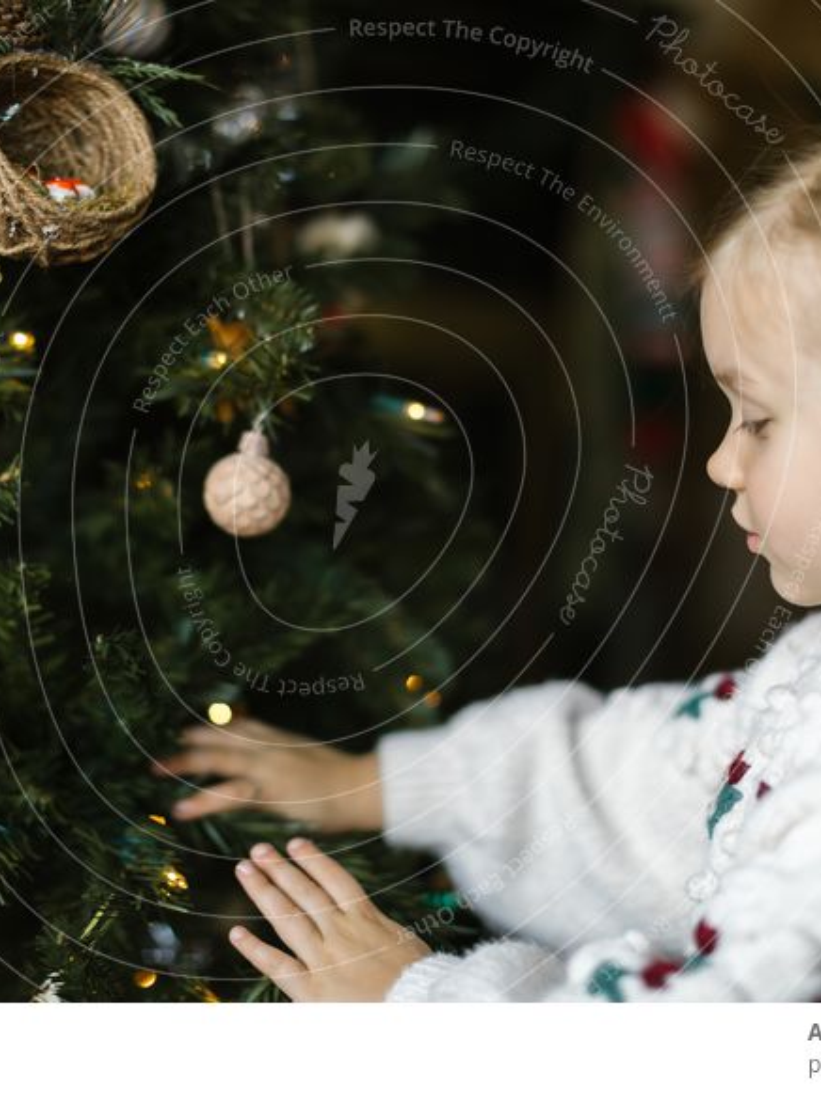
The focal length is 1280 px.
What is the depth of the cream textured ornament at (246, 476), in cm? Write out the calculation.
Endpoints: (251, 429), (250, 538)
Real size: about 5.4 cm
Size in pixels = sqrt((251 - 250)^2 + (538 - 429)^2) = 109 px
Distance from the camera = focal length * real size / size in pixels = 1280 * 5.4 / 109 = 63.4 cm
